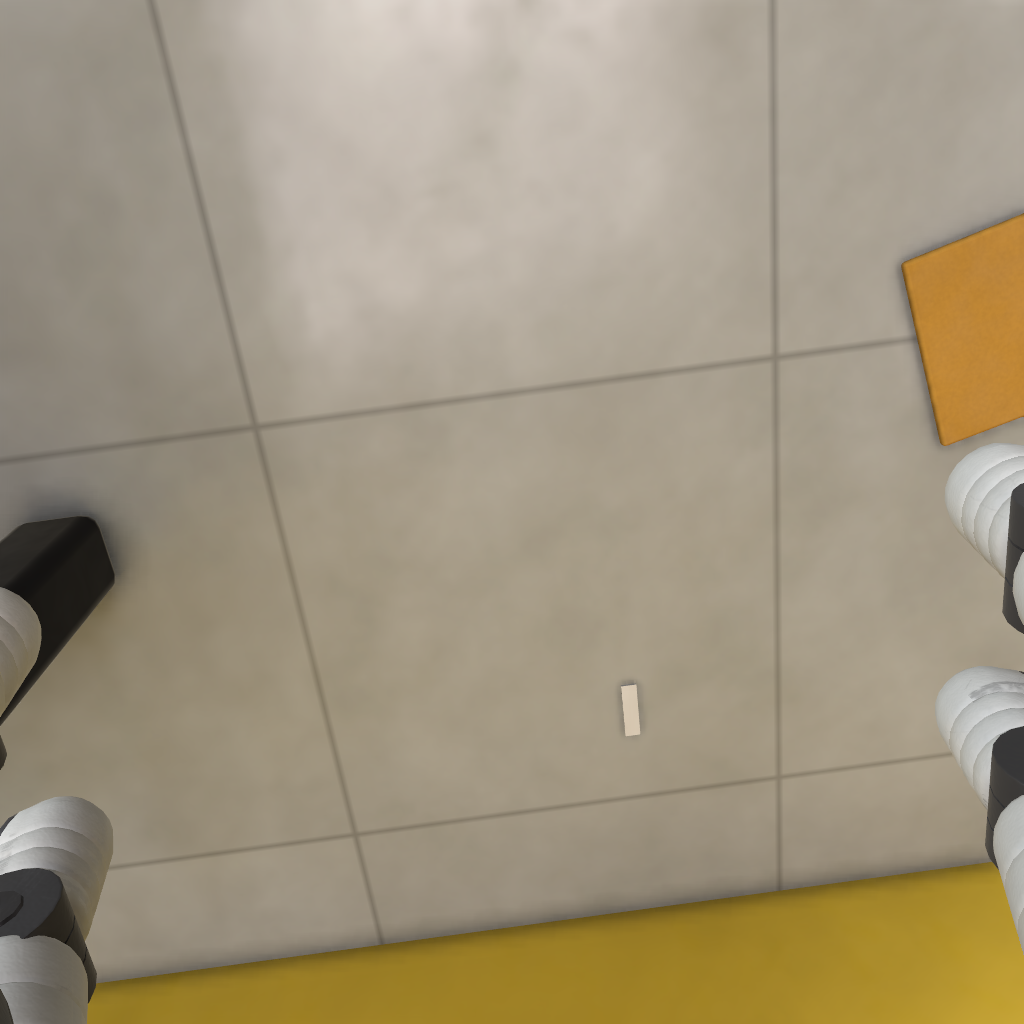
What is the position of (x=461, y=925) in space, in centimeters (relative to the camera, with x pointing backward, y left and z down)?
(-130.7, 7.5, 61.5)

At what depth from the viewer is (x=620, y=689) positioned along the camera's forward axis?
116.4cm

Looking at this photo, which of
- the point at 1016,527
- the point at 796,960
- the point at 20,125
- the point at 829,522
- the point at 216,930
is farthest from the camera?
the point at 216,930

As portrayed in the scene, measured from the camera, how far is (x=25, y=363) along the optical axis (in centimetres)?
96.3

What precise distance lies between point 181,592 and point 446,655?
1.104 ft

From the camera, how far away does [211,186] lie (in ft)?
2.969

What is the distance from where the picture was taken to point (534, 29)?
867 millimetres

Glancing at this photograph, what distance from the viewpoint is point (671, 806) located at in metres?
1.243

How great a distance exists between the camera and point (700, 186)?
0.931m

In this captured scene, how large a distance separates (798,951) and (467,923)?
0.471m

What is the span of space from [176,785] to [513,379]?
714 millimetres

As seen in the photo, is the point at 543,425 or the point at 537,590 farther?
the point at 537,590

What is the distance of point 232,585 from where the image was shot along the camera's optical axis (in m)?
1.077

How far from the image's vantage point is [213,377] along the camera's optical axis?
97.9 centimetres

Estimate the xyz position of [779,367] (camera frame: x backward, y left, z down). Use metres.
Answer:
(-1.010, -0.307, -0.166)

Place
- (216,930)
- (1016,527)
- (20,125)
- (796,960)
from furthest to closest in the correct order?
(216,930) → (796,960) → (20,125) → (1016,527)

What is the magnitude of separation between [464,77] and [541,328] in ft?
0.864

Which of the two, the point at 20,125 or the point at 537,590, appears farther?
the point at 537,590

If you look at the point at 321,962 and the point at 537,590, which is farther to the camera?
the point at 321,962

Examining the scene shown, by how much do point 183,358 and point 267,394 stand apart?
0.317 feet

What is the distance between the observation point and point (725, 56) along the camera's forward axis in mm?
885

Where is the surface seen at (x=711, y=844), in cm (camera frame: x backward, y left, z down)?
(-127.4, -28.9, 48.2)

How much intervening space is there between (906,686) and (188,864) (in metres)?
1.023
